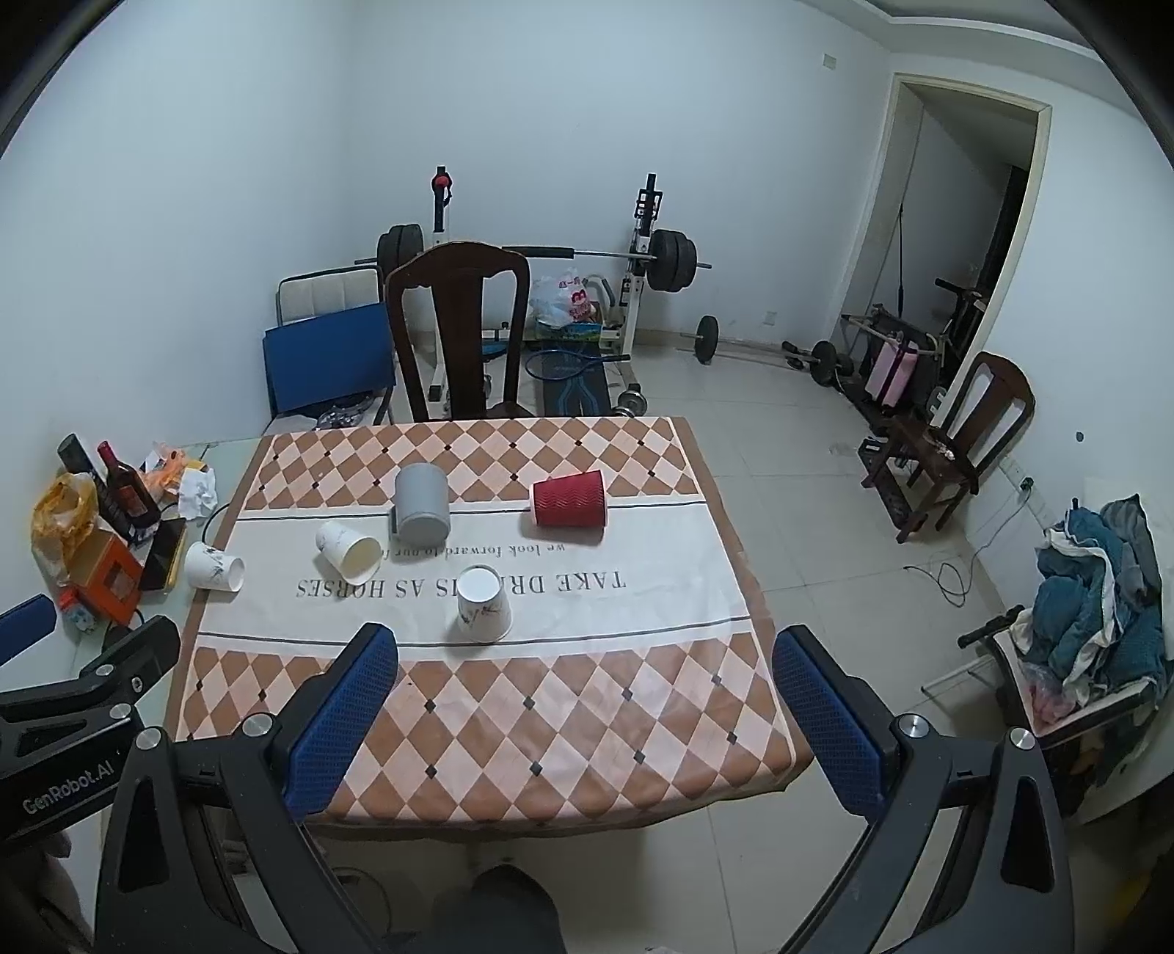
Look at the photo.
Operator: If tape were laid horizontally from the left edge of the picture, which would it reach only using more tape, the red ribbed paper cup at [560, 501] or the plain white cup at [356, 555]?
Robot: The red ribbed paper cup.
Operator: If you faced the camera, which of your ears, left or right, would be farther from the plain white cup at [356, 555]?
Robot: Left.
